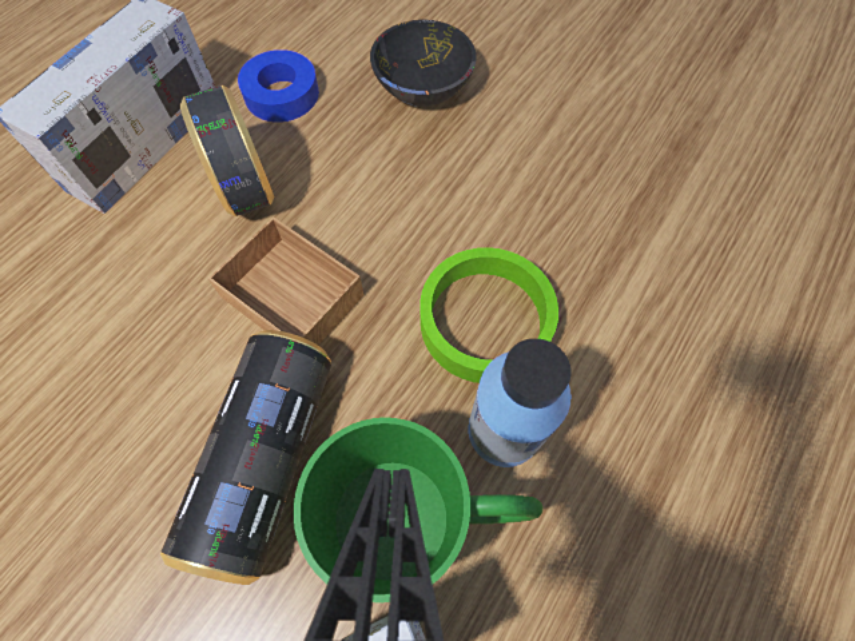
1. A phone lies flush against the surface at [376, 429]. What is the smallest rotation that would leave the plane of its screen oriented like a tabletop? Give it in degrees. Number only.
85
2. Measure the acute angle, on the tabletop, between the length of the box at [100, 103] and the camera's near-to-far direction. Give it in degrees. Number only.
30
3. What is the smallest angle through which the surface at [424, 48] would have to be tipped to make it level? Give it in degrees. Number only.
54
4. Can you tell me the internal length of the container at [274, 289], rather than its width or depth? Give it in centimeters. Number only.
7.6
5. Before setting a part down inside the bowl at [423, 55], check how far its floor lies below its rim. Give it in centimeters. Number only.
2.5
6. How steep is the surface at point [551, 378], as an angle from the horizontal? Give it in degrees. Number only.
0
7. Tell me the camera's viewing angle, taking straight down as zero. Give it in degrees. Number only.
25
